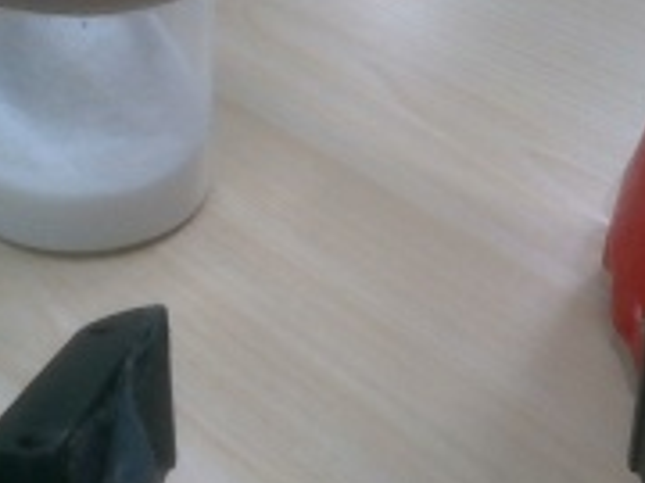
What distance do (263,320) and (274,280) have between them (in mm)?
17

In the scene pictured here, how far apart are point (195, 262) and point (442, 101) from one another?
14.6 cm

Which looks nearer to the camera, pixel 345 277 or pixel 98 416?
pixel 98 416

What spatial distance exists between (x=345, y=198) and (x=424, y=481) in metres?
0.11

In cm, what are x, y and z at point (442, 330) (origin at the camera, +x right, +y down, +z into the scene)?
(3.5, 2.6, 22.5)

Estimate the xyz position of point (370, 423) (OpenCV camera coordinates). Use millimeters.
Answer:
(12, 47, 195)

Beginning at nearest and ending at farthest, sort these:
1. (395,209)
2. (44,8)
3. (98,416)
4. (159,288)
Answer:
1. (98,416)
2. (44,8)
3. (159,288)
4. (395,209)

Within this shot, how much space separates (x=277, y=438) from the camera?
0.618 ft

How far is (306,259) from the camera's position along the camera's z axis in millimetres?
242

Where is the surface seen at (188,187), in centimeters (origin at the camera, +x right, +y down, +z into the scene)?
(-4.1, -1.6, 23.9)

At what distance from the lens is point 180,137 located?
0.744ft

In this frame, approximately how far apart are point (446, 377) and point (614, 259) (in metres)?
0.07

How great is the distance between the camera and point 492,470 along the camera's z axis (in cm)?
18.8

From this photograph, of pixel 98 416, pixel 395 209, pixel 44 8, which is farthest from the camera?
pixel 395 209

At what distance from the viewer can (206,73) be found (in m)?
0.23

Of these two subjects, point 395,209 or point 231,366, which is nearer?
point 231,366

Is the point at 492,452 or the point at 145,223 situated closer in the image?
the point at 492,452

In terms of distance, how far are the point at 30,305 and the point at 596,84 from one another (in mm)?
268

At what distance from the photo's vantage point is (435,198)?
0.28m

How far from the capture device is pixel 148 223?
0.23 meters

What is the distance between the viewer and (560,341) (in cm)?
22.8

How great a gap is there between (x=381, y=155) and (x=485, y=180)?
3.9 centimetres

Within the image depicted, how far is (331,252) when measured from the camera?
24.6 cm
